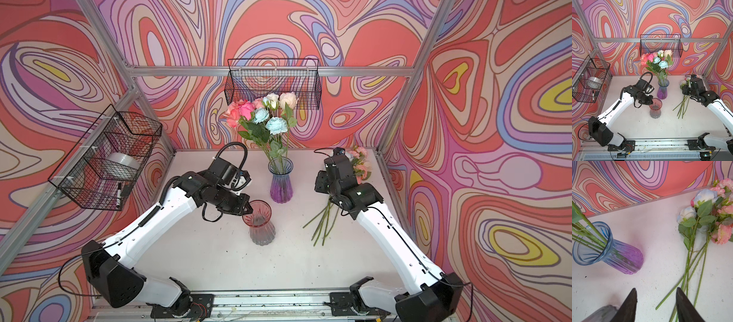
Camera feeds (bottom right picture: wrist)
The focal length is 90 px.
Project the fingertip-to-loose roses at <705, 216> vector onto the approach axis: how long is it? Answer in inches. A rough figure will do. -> 10 inches forward.
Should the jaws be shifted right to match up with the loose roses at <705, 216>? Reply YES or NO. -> YES
